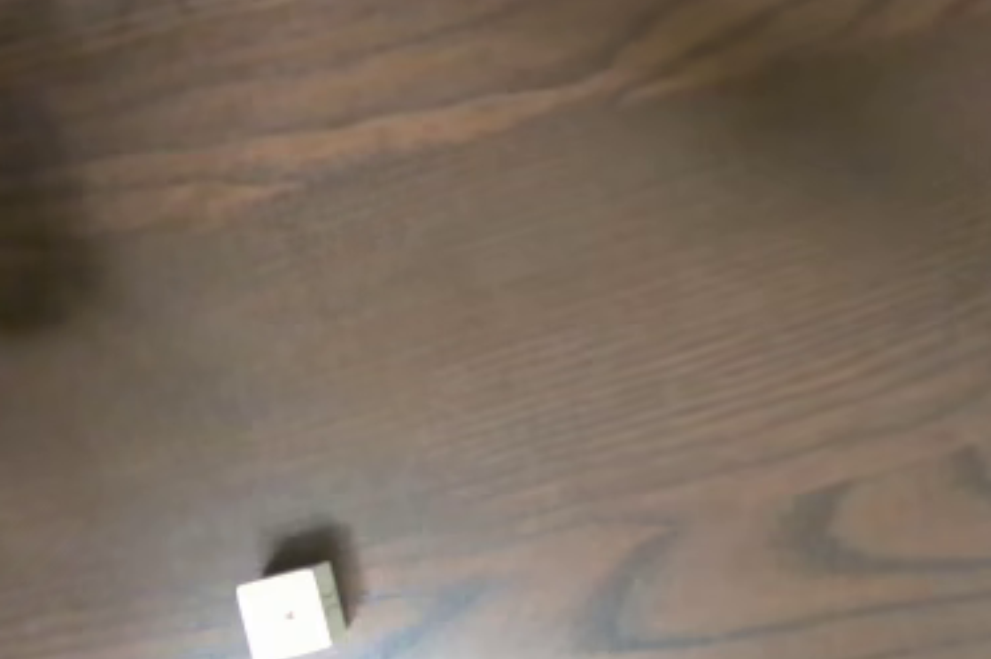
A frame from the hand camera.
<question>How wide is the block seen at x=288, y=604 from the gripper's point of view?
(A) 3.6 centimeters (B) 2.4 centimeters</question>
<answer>A</answer>
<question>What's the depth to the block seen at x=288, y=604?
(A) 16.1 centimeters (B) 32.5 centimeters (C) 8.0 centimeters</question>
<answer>B</answer>
